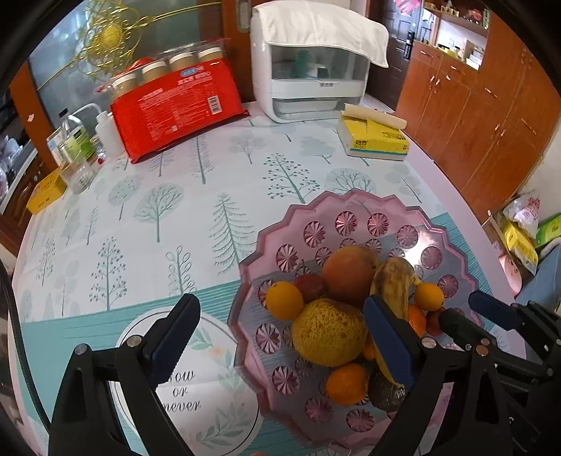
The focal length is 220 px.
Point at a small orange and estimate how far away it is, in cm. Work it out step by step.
Pixel: (284, 300)
Endpoints: (269, 288), (299, 313)
Size in the image = √((299 − 269)² + (313 − 288)²) = 39 px
Physical size ≈ 3.5 cm
Depth = focal length × physical size / size in the image = 220 × 3.5 / 39 = 19.7 cm
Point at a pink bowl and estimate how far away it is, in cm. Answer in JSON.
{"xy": [354, 200], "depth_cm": 24.3}
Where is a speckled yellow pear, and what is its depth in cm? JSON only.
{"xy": [328, 332], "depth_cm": 15.9}
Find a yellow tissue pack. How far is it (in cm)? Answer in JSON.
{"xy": [375, 140], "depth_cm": 35.1}
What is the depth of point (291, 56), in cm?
31.7
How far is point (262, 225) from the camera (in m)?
0.301
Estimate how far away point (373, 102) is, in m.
2.283
